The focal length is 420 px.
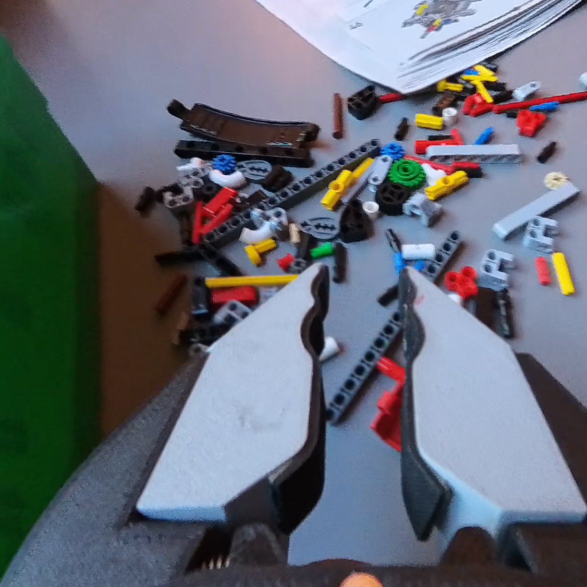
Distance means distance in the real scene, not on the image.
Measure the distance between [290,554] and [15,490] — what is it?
9.7cm

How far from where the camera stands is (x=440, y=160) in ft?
0.80

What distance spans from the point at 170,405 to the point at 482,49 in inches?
12.49

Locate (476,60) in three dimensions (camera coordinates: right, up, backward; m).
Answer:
(0.129, 0.160, -0.277)

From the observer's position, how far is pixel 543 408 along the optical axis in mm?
72

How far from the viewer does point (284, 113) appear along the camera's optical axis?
0.964 ft

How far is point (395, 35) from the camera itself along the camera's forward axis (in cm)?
30.5

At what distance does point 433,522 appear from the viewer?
70mm

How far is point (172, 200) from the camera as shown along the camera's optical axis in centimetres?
26.4

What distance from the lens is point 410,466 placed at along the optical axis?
7.0 centimetres

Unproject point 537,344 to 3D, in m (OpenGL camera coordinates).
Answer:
(0.118, -0.025, -0.182)

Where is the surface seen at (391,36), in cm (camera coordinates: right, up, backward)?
(7.5, 18.6, -30.5)

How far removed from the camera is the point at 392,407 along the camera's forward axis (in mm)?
167

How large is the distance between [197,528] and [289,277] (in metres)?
0.16

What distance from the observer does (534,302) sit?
7.55 inches
